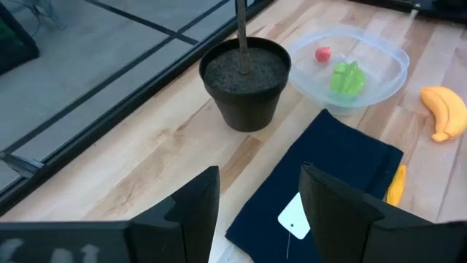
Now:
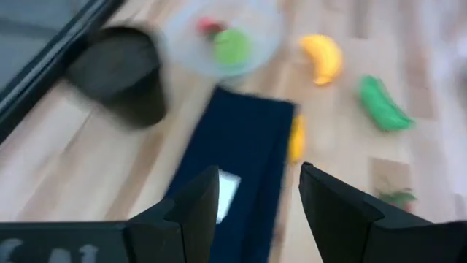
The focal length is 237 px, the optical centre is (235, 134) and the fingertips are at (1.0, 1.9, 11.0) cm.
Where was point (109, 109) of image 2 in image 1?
[220, 108]
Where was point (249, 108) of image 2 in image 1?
[350, 141]
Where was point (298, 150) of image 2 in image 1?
[396, 198]
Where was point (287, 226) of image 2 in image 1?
out of view
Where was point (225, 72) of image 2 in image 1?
[332, 102]
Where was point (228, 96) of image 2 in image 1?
[331, 123]
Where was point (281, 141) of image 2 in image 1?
[380, 183]
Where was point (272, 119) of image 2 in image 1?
[372, 158]
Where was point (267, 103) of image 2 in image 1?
[372, 142]
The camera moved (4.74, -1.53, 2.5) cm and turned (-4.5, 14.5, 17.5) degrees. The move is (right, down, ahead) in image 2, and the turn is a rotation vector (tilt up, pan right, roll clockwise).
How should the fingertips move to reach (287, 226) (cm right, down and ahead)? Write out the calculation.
In image 1: out of view, so can't triangulate
Estimated depth ≈ 25.8 cm
Right of the camera = (x - centre x) * depth / focal length = (287 - 235) * 25.8 / 237 = 5.7 cm
Down from the camera = (y - centre y) * depth / focal length = (226 - 134) * 25.8 / 237 = 10.0 cm
From the fingertips = (right, down, depth) - fingertips = (5.7, 10.0, 25.8) - (1.0, 1.9, 11.0) = (4.7, 8.1, 14.8) cm
Between the fingers? no
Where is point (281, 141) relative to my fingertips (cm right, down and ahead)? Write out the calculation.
In image 1: (380, 183)
Lens distortion: small
With the camera's turn undone = (380, 183) rotated by (4.5, -14.5, -17.5) degrees = (312, 128)
Shift in x = 312 - 281 = 31 px
Pixels from centre = 312 - 235 = 77 px
Depth = (focal length * move right - pixels from centre * move ahead) / shift = (237 * 4.74 - 77 * 2.5) / 31 = (1123.38 - 192.5) / 31 = 930.88 / 31 = 30.0 cm
Right of the camera = (x - centre x) * depth / focal length = (281 - 235) * 30.0 / 237 = 5.8 cm
Down from the camera = (y - centre y) * depth / focal length = (141 - 134) * 30.0 / 237 = 0.9 cm
From the fingertips = (right, down, depth) - fingertips = (5.8, 0.9, 30.0) - (1.0, 1.9, 11.0) = (4.8, -1.0, 19.0) cm
Between the fingers? no
